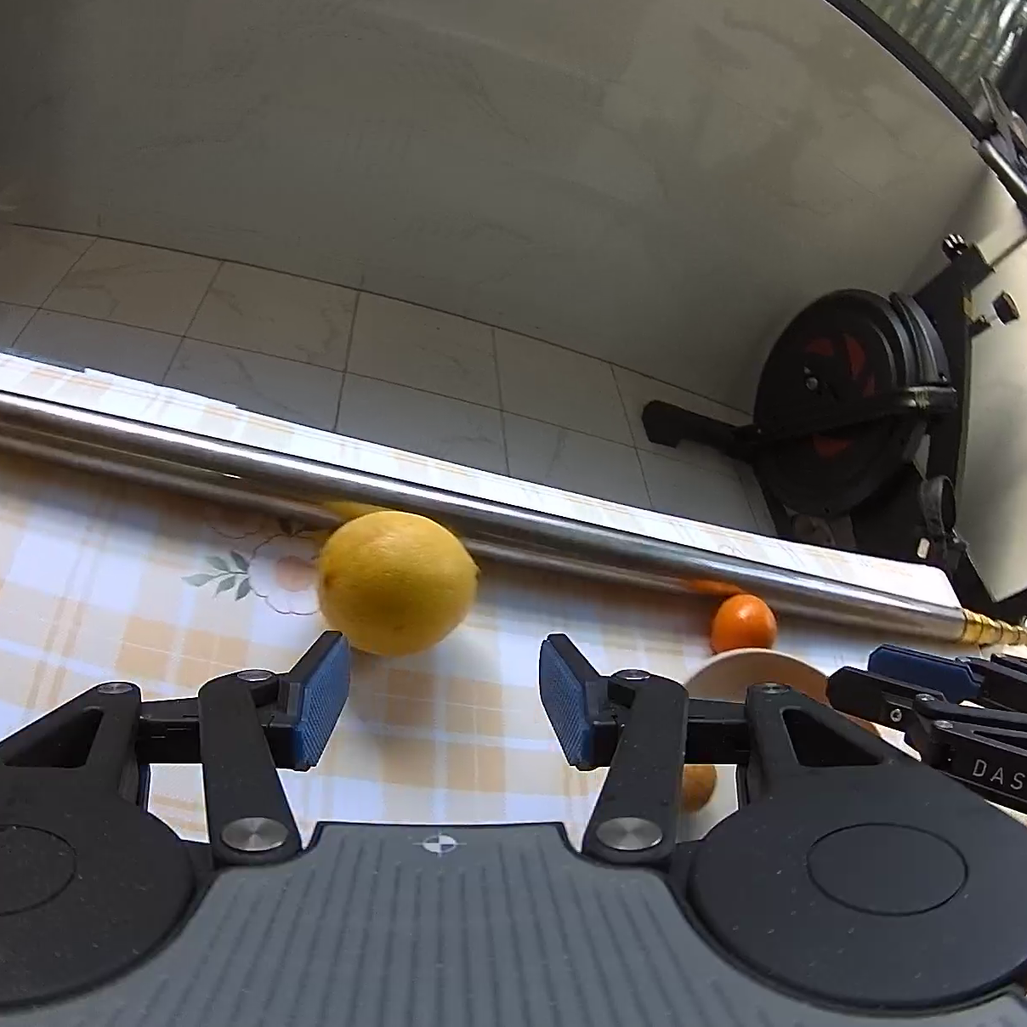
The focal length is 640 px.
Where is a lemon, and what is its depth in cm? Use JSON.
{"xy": [399, 580], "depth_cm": 21.9}
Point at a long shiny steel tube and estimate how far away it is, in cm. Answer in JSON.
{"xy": [195, 464], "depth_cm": 25.5}
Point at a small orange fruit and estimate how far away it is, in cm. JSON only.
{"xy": [743, 621], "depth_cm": 29.6}
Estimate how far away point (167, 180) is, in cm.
105.7
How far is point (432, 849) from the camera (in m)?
0.058
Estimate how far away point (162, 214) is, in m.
1.115
